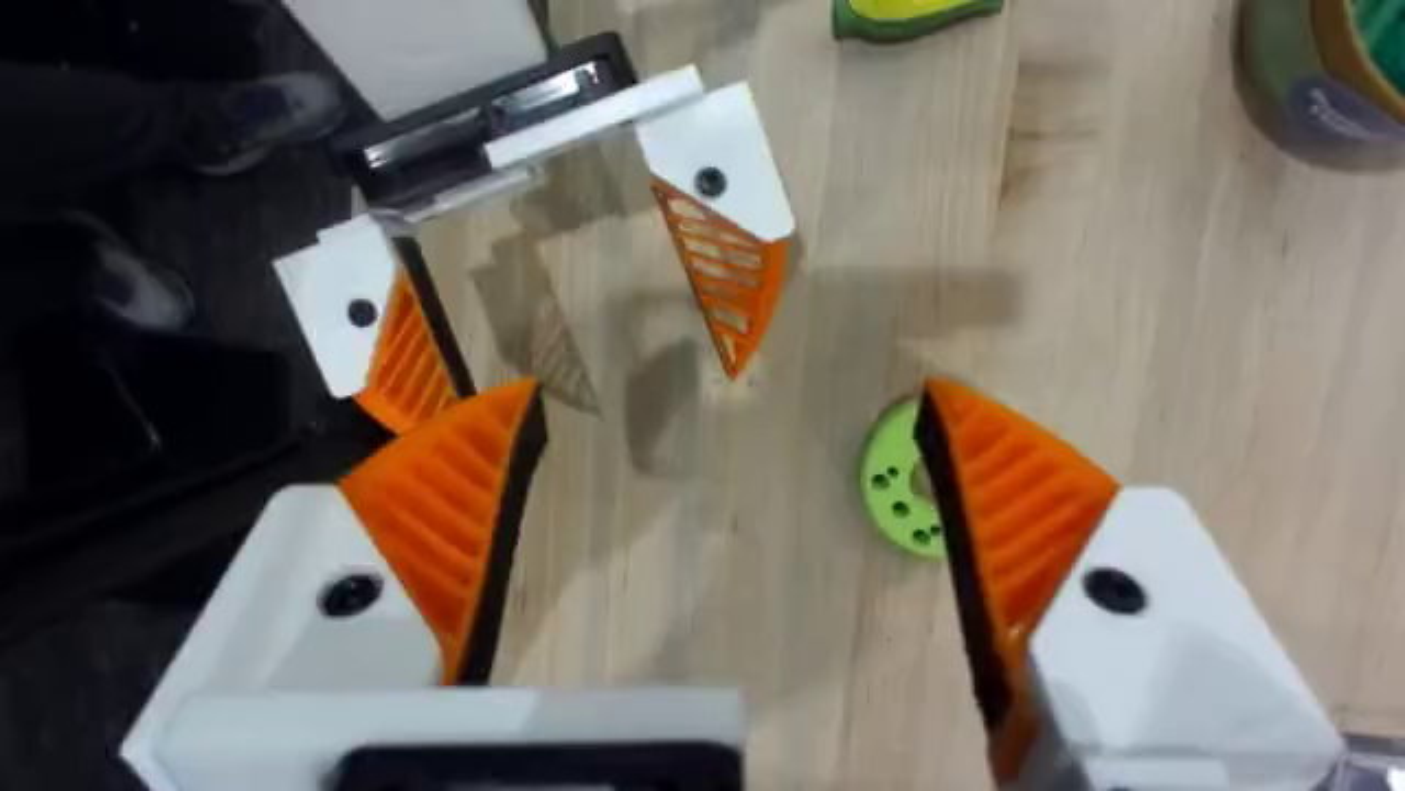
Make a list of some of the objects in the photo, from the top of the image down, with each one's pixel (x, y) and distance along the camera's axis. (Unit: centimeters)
green container: [1320, 82], 34.6 cm
green plastic disc: [892, 473], 43.9 cm

